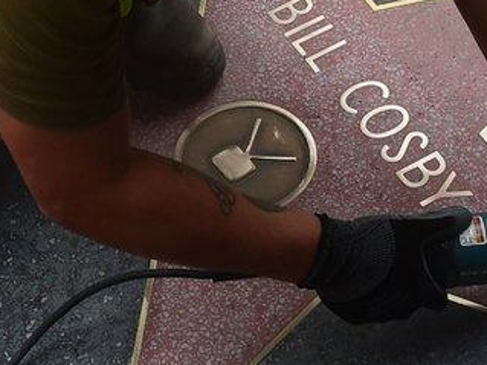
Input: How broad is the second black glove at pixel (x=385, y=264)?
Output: Close to 0.12 meters.
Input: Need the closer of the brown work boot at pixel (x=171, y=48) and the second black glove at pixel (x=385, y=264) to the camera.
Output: The second black glove is nearer.
